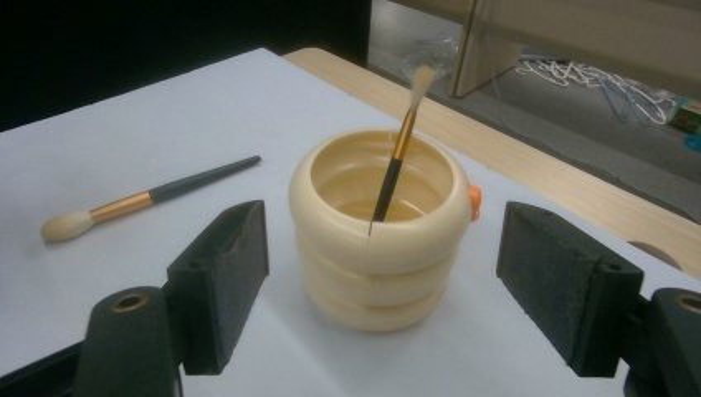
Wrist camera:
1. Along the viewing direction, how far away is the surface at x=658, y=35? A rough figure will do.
1.15 m
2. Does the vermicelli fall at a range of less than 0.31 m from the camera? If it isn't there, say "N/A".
N/A
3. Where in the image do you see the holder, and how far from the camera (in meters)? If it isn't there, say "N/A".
x=376, y=248, 0.17 m
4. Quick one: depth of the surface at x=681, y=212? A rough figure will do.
1.27 m
